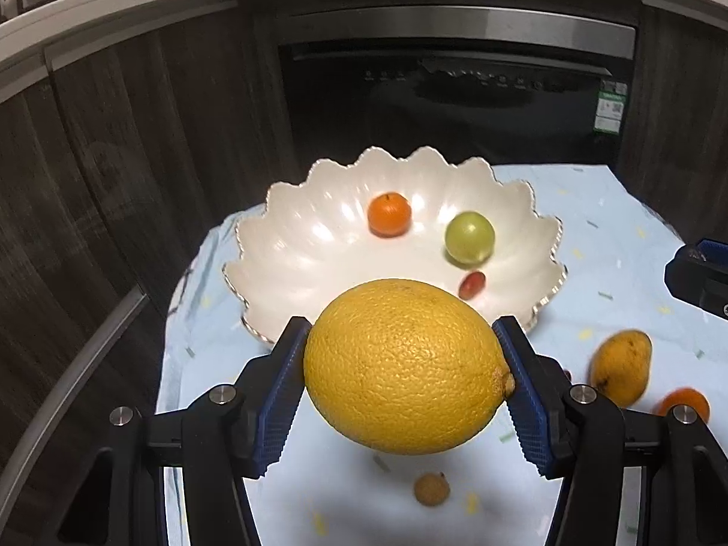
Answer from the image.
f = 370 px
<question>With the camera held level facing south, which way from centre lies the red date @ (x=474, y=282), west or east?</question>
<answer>west</answer>
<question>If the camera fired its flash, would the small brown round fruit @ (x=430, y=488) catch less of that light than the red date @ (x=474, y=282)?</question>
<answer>no</answer>
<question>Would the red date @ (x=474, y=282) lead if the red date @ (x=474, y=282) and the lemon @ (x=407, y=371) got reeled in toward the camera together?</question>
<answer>no</answer>
